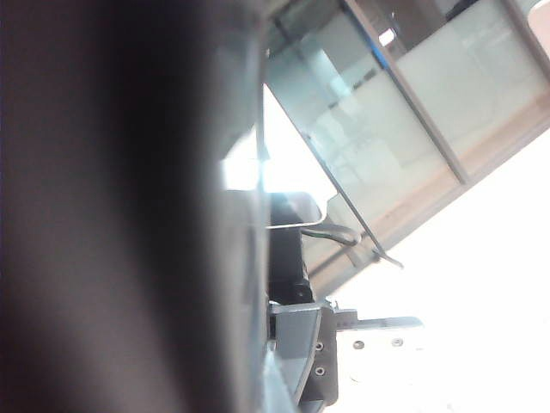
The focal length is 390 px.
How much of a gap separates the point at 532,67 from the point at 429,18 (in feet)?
2.716

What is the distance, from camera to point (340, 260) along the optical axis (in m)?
2.626

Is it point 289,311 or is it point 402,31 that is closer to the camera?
point 289,311

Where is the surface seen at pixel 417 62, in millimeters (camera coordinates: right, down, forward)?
(927, -964, 2653)

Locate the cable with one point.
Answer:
(337, 232)

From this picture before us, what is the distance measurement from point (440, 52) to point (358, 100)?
648 mm

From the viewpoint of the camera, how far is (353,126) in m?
2.649

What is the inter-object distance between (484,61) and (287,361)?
3080 mm

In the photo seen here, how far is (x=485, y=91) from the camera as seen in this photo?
2725mm

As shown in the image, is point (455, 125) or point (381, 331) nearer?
point (381, 331)

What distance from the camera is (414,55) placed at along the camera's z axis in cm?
264.6

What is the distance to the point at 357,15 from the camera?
258.0cm

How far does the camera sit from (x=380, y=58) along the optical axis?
8.590 ft

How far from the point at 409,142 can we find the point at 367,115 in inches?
13.85

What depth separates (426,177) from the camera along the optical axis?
274.6 centimetres

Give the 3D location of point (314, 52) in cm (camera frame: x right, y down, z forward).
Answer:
(22.4, -100.6, 257.6)

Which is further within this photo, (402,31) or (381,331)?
(402,31)

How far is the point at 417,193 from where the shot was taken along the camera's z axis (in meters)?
2.749
